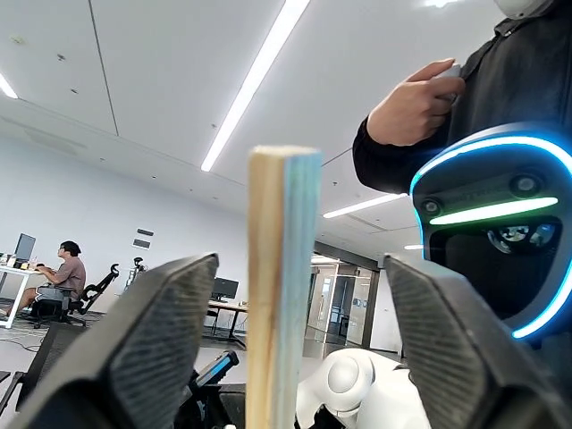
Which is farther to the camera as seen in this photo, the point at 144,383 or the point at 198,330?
the point at 198,330

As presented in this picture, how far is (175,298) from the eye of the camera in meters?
0.071

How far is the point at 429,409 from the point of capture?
69 millimetres

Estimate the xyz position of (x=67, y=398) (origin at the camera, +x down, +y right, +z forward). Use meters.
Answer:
(0.027, -0.038, 0.044)

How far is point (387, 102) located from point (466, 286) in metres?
0.374

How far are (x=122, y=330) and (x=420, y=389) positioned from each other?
7.5cm

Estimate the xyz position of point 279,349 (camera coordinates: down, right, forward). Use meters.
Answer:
(0.031, -0.004, 0.073)

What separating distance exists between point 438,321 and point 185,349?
0.217 ft

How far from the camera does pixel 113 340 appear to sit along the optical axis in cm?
5.2

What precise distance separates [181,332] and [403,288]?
6.5 centimetres

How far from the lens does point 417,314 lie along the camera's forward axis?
7.4 centimetres

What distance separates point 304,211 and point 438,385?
2.10 inches

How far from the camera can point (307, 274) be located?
7.0cm

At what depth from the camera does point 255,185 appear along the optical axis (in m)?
0.060

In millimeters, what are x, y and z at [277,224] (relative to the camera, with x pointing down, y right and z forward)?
(-2, -4, 61)

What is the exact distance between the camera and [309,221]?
2.55 inches

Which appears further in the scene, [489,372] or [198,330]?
[198,330]

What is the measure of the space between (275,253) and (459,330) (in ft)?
0.143

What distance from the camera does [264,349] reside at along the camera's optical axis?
0.242ft

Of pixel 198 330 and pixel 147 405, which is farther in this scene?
pixel 198 330

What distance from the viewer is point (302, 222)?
2.50 inches
